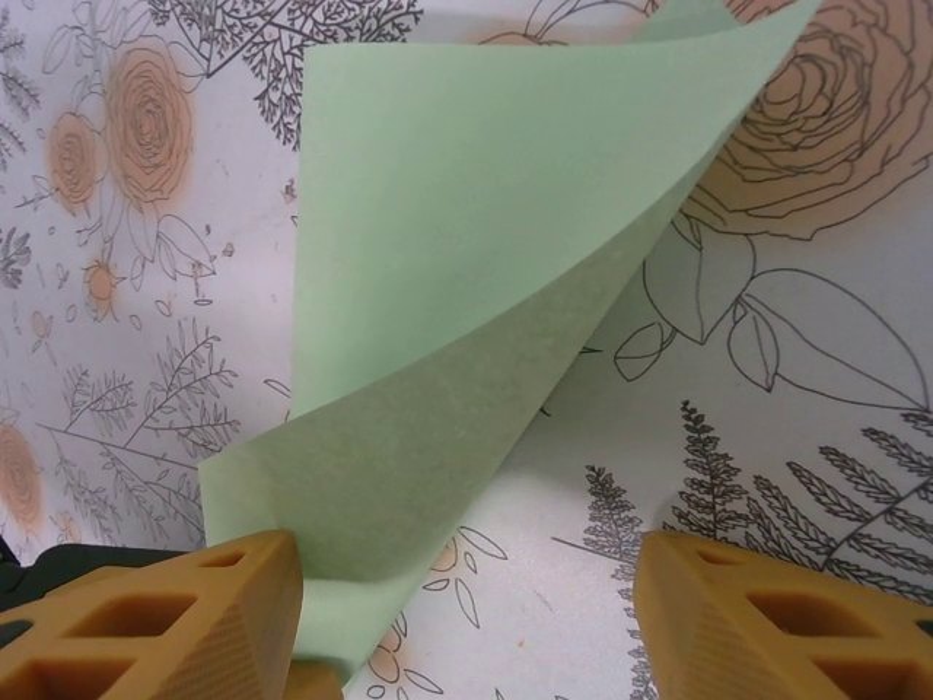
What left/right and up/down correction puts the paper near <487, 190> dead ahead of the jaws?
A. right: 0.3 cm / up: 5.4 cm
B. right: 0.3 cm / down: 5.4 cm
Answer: A
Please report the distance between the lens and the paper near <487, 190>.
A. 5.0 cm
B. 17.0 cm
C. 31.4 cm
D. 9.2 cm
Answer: D
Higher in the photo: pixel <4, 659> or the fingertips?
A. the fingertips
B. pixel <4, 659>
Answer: A
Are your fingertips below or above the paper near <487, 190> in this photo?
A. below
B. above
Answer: A
